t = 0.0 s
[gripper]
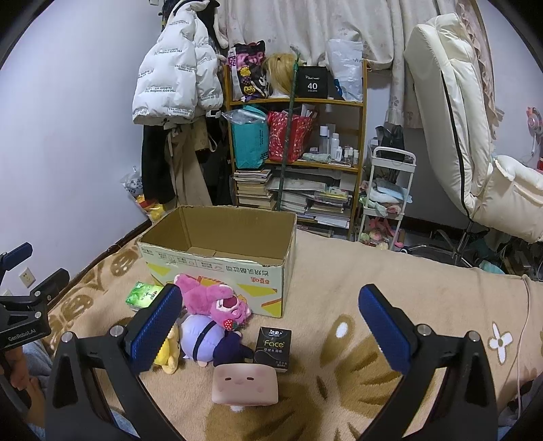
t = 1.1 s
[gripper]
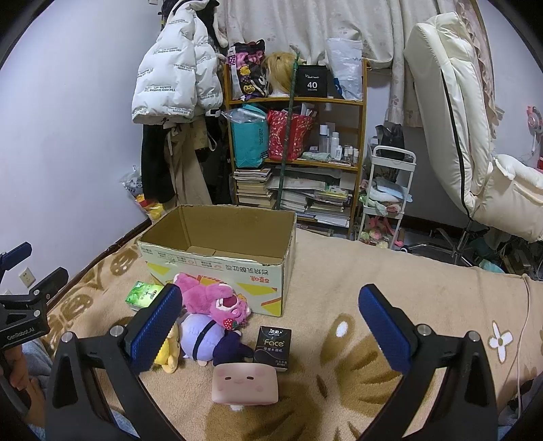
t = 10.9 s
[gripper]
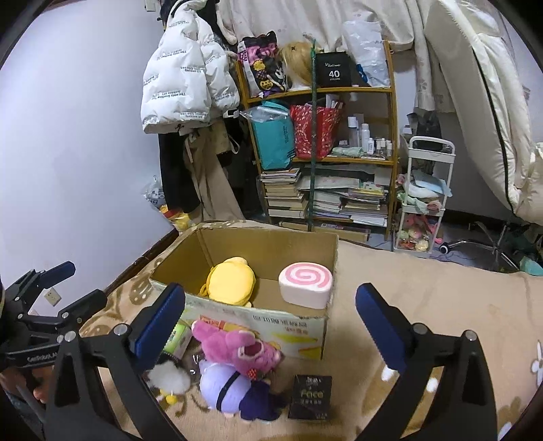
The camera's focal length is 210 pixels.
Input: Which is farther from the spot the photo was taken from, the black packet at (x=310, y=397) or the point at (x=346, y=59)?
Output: Looking at the black packet at (x=310, y=397) and the point at (x=346, y=59), the one further back is the point at (x=346, y=59).
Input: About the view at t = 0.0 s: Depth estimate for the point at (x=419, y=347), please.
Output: Along the camera's viewing axis, the point at (x=419, y=347) is 5.4 centimetres out.
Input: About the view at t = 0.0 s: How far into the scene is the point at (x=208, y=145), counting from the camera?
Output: Along the camera's viewing axis, the point at (x=208, y=145) is 110.3 centimetres out.
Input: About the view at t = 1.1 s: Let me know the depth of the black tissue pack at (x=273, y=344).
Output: The camera depth at the black tissue pack at (x=273, y=344) is 25.6 centimetres.
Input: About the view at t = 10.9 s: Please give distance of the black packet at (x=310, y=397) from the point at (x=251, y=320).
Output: The vector from the black packet at (x=310, y=397) to the point at (x=251, y=320) has a length of 12.3 centimetres.
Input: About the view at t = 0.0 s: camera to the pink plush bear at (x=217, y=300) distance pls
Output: The pink plush bear at (x=217, y=300) has a depth from the camera of 27.2 centimetres.
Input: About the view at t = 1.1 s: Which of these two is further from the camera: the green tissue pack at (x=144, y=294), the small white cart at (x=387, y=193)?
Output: For the green tissue pack at (x=144, y=294) versus the small white cart at (x=387, y=193), the deeper object is the small white cart.
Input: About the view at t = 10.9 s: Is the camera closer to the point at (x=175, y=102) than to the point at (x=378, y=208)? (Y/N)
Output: Y
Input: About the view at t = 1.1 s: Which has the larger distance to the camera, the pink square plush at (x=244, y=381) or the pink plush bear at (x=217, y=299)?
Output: Of the two, the pink square plush at (x=244, y=381) and the pink plush bear at (x=217, y=299), the farther is the pink plush bear.
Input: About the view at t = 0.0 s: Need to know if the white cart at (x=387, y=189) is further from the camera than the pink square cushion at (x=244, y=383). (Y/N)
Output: Y
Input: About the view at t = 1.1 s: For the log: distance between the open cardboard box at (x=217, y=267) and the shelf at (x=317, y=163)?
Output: The direct distance between the open cardboard box at (x=217, y=267) and the shelf at (x=317, y=163) works out to 84.8 centimetres.
